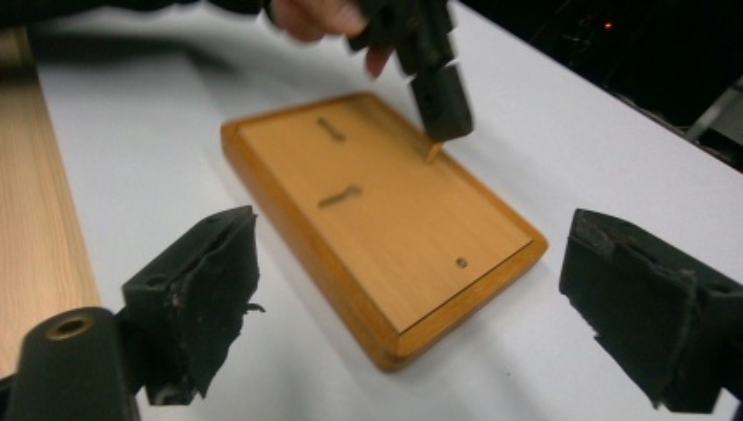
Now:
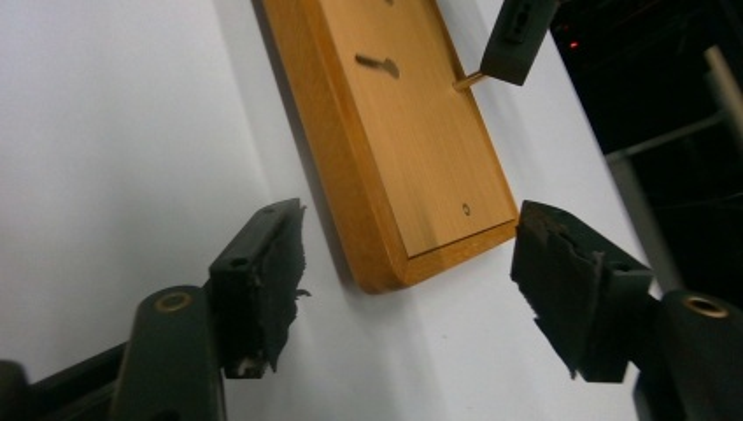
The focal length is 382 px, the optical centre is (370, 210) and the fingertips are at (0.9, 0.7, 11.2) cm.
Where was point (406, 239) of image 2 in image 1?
[394, 319]
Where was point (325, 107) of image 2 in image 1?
[310, 254]
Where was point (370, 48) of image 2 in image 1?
[330, 189]
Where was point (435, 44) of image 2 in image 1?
[393, 145]
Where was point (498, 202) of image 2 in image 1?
[505, 235]
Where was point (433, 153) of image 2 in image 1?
[413, 231]
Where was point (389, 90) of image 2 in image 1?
[356, 209]
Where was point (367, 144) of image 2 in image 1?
[341, 265]
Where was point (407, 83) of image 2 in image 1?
[372, 192]
